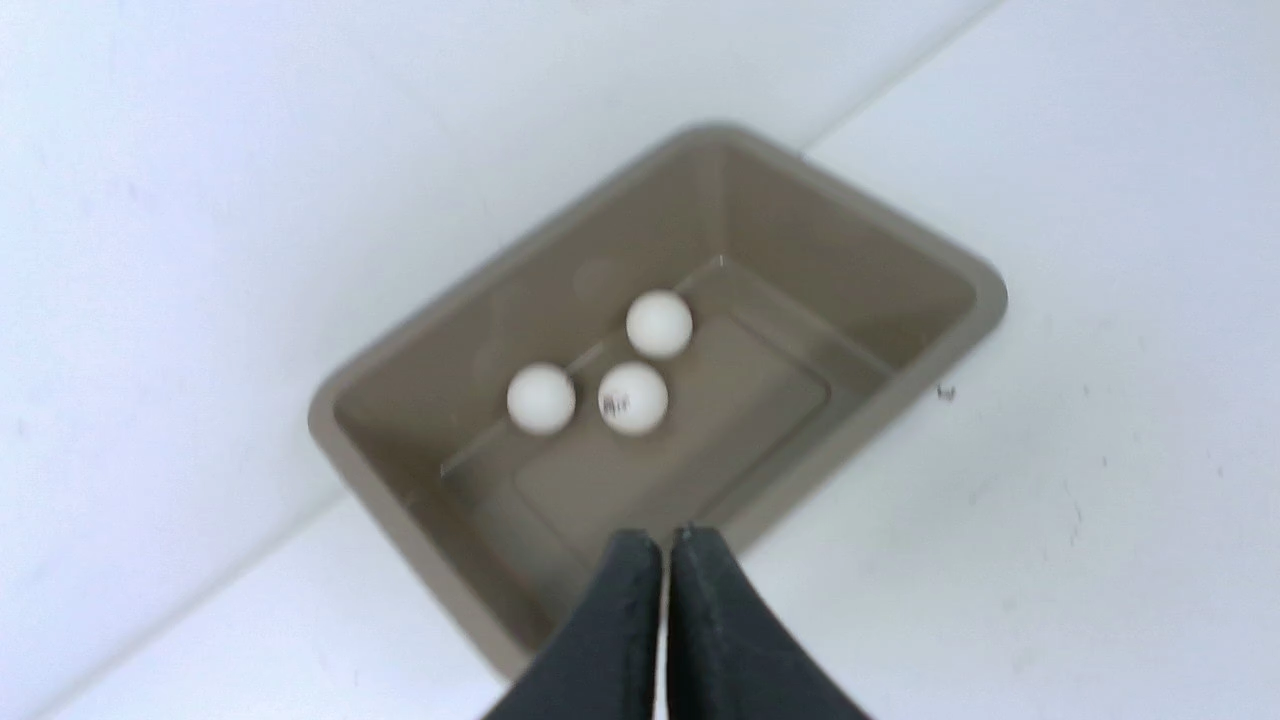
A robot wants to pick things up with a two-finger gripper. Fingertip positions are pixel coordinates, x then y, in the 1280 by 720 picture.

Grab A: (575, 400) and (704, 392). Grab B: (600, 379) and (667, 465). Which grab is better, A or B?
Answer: B

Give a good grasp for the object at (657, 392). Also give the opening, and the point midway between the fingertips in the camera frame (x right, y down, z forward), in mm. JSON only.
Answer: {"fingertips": [[589, 431], [687, 400]], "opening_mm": 60, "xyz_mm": [-4, 26, 525]}

